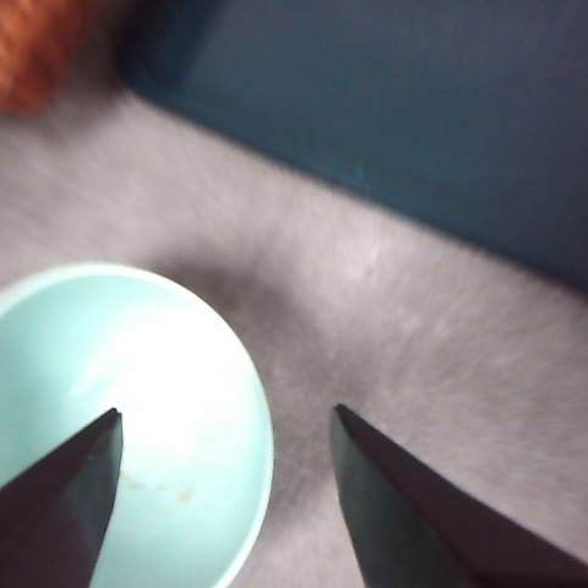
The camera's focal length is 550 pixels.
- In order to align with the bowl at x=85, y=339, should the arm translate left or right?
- Left
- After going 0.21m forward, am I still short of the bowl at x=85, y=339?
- No
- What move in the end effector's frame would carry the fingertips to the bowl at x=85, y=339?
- 0.057m left, 0.026m down, 0.096m forward
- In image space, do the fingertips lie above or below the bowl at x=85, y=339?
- Below
